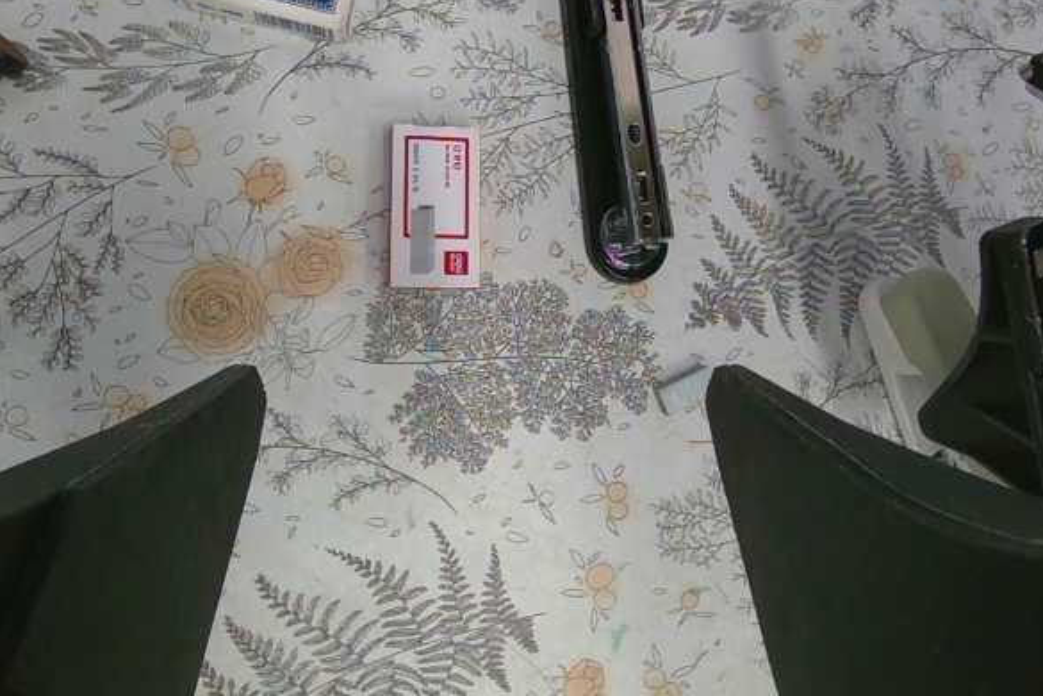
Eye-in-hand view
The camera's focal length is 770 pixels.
**2cm: is the small red-and-white box at <437, 186> wider than that? Answer yes or no.**
yes

**Could you tell me how long the small red-and-white box at <437, 186> is in the real world? Tell me briefly.**
It's 6.7cm long.

